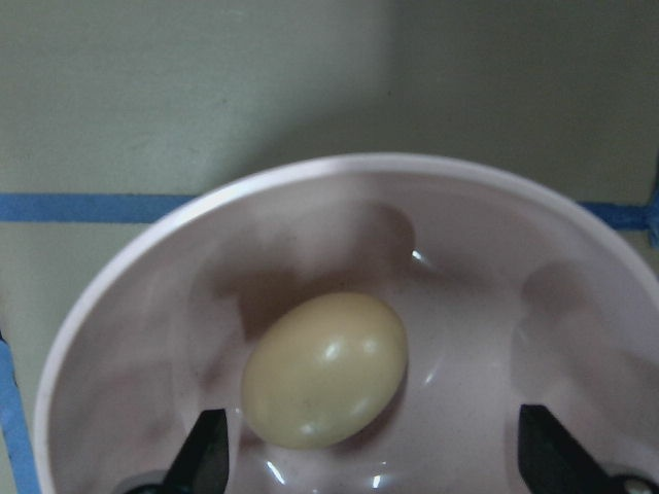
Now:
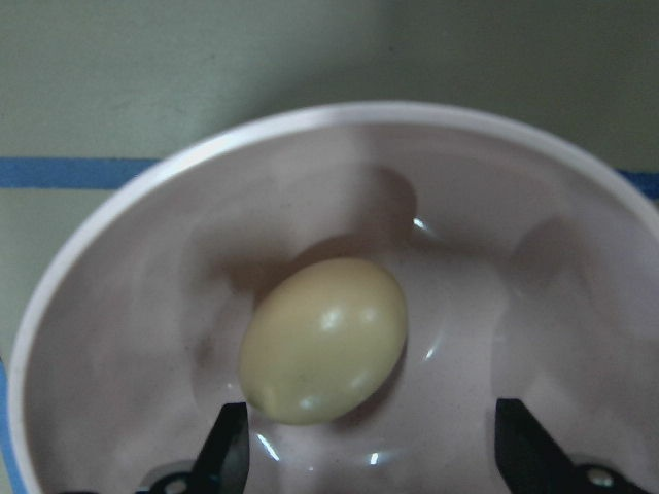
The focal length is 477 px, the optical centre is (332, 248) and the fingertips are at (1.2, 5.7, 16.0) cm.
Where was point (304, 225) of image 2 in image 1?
[306, 258]
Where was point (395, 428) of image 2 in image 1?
[397, 452]
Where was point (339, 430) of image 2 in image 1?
[342, 454]
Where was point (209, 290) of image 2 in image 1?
[216, 320]
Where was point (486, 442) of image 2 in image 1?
[486, 465]
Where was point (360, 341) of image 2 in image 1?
[361, 369]
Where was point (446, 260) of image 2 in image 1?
[444, 290]
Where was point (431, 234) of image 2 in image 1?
[430, 265]
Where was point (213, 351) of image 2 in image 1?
[220, 377]
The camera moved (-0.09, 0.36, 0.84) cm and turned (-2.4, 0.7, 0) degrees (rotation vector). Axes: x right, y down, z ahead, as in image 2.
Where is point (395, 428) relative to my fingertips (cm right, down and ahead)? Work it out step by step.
Match in image 1: (397, 452)
Lens distortion: small
With the camera's turn undone = (397, 452) rotated by (2.4, -0.7, 0) degrees = (390, 428)
Parallax in x = 390 − 395 = -5 px, too small to triangulate
Depth by eye ≈ 17.1 cm
Right of the camera = (x − centre x) × depth / focal length = (395 − 332) × 17.1 / 477 = 2.3 cm
Down from the camera = (y − centre y) × depth / focal length = (428 − 248) × 17.1 / 477 = 6.5 cm
Offset = (right, down, depth) − fingertips = (2.3, 6.5, 17.1) − (1.2, 5.7, 16.0) = (1.1, 0.8, 1.1) cm
Between the fingers? maybe
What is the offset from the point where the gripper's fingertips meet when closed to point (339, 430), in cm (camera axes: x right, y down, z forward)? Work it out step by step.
Match in image 1: (342, 454)
Lens distortion: small
With the camera's turn undone = (342, 454) rotated by (2.4, -0.7, 0) degrees = (336, 431)
Parallax in x = 336 − 339 = -3 px, too small to triangulate
Depth by eye ≈ 17.2 cm
Right of the camera = (x − centre x) × depth / focal length = (339 − 332) × 17.2 / 477 = 0.3 cm
Down from the camera = (y − centre y) × depth / focal length = (430 − 248) × 17.2 / 477 = 6.6 cm
Offset = (right, down, depth) − fingertips = (0.3, 6.6, 17.2) − (1.2, 5.7, 16.0) = (-0.9, 0.9, 1.2) cm
Between the fingers? maybe
